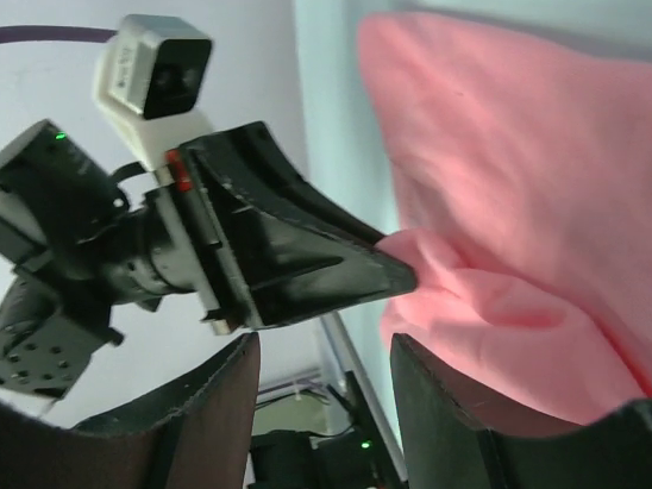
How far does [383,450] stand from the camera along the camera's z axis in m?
0.470

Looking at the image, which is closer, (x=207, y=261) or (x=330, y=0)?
(x=207, y=261)

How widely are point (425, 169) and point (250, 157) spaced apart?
0.088 m

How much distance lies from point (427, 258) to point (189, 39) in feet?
0.491

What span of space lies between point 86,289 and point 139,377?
561mm

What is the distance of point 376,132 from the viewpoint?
29.1 centimetres

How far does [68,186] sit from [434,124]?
19.1 cm

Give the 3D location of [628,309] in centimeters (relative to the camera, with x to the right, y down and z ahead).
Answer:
(8.4, 1.8, 12.7)

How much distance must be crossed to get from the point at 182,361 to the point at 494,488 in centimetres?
79.4

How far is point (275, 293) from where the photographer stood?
0.760ft

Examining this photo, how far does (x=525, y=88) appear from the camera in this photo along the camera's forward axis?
0.477ft

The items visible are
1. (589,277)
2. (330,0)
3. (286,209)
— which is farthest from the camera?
(330,0)

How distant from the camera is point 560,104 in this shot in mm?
133

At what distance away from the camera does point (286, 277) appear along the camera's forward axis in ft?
0.735

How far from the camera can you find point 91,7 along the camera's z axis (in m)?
0.479

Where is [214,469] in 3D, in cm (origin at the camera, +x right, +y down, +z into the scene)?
(-2.1, 4.3, 8.7)

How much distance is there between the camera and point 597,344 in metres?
0.137

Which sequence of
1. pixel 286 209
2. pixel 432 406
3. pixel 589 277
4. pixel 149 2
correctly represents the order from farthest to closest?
pixel 149 2
pixel 286 209
pixel 589 277
pixel 432 406

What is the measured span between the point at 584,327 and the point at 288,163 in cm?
16.2

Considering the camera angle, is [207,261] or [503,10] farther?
[207,261]

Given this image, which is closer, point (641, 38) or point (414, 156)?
point (641, 38)

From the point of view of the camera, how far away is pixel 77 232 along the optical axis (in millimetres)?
254

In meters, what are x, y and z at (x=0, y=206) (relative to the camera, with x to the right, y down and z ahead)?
(-0.165, -0.019, 0.235)
